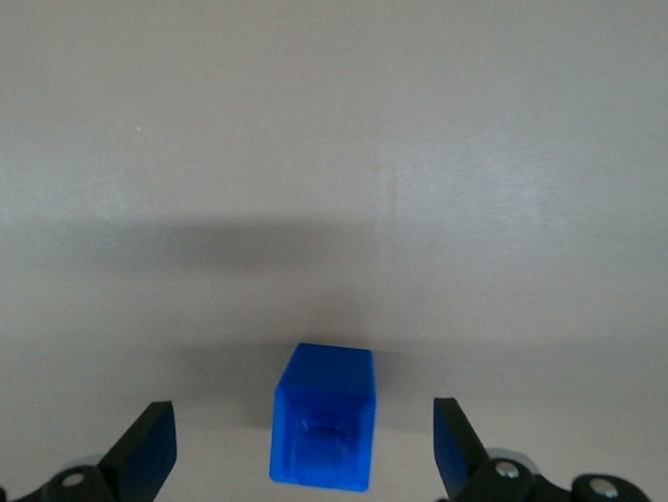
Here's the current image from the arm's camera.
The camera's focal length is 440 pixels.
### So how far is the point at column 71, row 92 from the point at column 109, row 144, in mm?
39

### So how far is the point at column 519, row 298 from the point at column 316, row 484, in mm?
152

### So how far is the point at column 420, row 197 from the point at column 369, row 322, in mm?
80

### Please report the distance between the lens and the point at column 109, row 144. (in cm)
26.3

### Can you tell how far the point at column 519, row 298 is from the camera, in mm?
255

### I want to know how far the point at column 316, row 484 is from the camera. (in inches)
7.7

